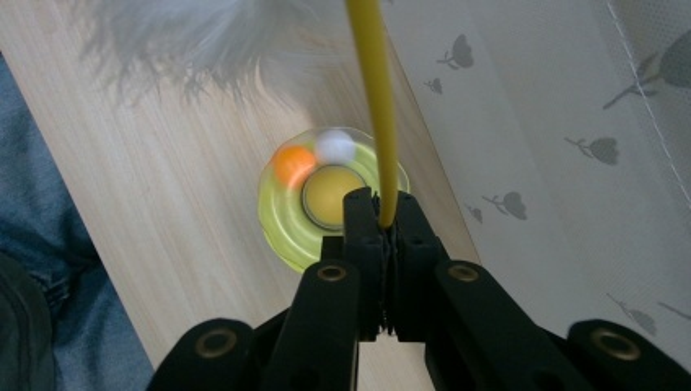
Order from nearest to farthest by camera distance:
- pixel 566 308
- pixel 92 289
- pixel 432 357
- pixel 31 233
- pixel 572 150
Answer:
pixel 432 357 < pixel 572 150 < pixel 566 308 < pixel 31 233 < pixel 92 289

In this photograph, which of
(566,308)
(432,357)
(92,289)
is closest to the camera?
(432,357)

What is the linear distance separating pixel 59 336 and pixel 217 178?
18.1cm

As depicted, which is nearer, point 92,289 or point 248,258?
point 248,258

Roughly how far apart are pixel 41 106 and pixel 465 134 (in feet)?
0.981

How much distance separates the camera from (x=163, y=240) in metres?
0.261

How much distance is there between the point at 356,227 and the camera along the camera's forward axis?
9.2 cm

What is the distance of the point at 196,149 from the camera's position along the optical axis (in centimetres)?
26.6

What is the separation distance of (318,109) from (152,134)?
12.6 cm

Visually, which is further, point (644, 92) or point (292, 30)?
point (292, 30)

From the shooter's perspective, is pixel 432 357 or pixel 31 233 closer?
pixel 432 357

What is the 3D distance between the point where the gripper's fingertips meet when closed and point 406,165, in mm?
183

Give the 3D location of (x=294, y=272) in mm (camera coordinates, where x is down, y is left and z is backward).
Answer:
(60, 39, -274)

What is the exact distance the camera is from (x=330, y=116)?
0.282 metres

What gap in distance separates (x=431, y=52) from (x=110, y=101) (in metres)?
0.233

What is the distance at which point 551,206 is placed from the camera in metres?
0.182

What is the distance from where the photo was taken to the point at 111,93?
0.259 metres

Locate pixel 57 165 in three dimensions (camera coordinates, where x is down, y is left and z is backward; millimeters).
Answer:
(-21, 207, -253)

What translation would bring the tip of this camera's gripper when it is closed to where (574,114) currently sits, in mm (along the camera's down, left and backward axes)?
(-40, -87, -35)

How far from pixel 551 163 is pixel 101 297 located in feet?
1.172

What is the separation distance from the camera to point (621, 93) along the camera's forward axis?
4.94 inches

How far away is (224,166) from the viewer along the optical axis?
10.58 inches

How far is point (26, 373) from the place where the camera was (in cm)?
25.4

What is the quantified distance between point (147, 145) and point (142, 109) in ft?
0.089

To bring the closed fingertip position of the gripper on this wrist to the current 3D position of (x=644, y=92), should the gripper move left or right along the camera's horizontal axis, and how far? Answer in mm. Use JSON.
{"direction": "right", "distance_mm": 92}

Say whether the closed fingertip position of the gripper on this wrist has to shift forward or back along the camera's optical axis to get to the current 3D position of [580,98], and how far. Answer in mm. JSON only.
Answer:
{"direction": "forward", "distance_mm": 29}

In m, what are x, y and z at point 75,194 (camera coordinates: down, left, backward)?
(0.000, 0.194, -0.254)
